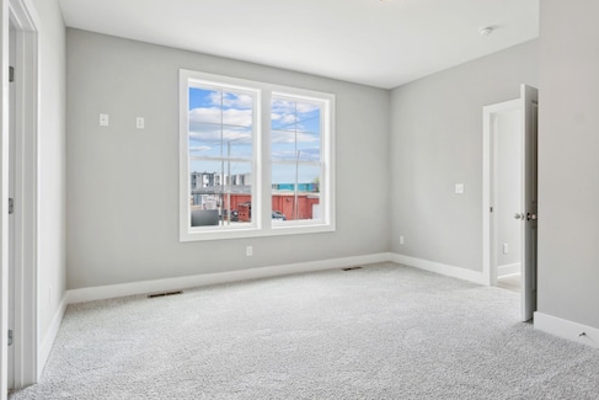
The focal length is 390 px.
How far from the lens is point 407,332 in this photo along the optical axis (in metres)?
3.02

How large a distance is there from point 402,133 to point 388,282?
2.28 m

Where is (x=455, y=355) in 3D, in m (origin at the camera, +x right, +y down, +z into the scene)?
(1.07, 1.05, 2.59)

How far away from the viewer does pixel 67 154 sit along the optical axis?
394 cm

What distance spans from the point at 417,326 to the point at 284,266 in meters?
2.27

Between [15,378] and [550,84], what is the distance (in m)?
4.06

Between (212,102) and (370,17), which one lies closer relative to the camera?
(370,17)

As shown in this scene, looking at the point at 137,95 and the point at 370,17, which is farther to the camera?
the point at 137,95

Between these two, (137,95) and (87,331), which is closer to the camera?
(87,331)

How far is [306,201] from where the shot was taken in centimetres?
546

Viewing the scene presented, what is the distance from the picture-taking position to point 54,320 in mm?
3174

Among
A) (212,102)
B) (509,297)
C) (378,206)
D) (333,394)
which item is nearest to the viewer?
(333,394)

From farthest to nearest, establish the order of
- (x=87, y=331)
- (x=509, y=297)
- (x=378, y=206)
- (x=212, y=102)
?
(x=378, y=206), (x=212, y=102), (x=509, y=297), (x=87, y=331)

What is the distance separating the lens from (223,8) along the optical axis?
3.35 metres

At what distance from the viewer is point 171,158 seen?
14.5 ft

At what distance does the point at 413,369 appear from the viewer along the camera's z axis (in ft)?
7.87

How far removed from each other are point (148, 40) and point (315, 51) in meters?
1.77

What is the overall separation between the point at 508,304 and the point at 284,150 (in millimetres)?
3205

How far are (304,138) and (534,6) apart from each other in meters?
3.08

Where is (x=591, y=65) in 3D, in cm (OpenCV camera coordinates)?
(211, -97, 260)

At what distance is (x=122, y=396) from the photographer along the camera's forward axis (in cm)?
222

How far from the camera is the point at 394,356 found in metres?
2.60

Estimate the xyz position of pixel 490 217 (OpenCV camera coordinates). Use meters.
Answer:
(2.25, 0.20, 4.39)
